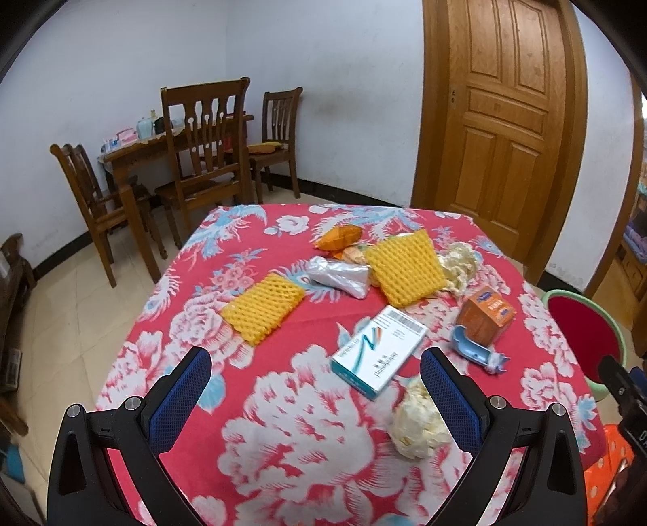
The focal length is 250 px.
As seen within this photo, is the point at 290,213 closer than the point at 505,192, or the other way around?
the point at 290,213

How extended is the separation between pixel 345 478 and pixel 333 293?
20.0 centimetres

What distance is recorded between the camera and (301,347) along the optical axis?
234 mm

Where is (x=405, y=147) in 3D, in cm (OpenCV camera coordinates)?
(54.8, -80.9, 134.1)

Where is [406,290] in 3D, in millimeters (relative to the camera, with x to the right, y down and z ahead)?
(97, 15, 261)

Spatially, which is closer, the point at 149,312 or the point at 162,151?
the point at 149,312

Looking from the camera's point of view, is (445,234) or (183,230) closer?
(445,234)

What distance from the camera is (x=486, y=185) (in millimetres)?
1266

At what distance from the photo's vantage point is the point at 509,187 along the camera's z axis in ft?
3.780

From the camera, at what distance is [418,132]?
4.041ft

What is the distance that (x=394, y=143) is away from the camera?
137.6 cm

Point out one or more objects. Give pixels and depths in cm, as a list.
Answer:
- tabletop [282,436]: 16.4 cm
- white-and-teal box [378,350]: 20.7 cm

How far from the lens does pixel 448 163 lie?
137.4 cm

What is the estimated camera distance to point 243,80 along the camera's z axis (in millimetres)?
813

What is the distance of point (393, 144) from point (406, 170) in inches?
7.42

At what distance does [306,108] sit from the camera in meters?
1.613

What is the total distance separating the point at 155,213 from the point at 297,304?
7.913ft

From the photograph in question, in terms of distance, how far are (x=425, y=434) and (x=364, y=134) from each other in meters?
1.729
